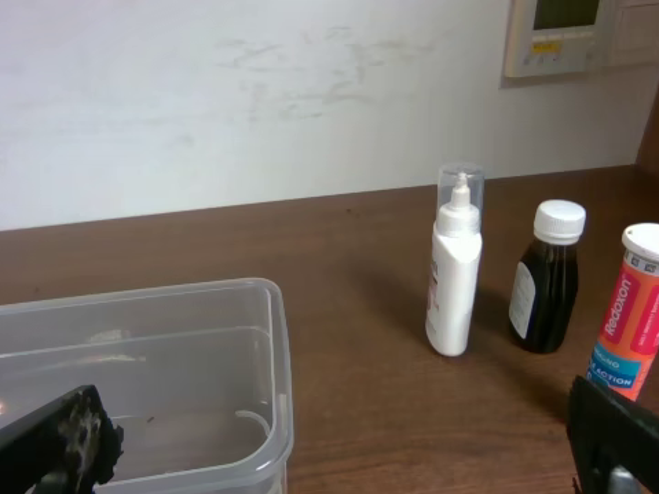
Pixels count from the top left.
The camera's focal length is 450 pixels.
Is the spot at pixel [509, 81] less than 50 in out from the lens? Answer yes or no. yes
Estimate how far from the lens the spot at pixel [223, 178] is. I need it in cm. approximately 60.7 cm
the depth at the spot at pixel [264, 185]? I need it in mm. approximately 618 mm
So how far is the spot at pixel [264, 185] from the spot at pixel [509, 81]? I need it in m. approximately 0.350 m
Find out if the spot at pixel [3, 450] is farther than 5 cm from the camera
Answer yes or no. yes
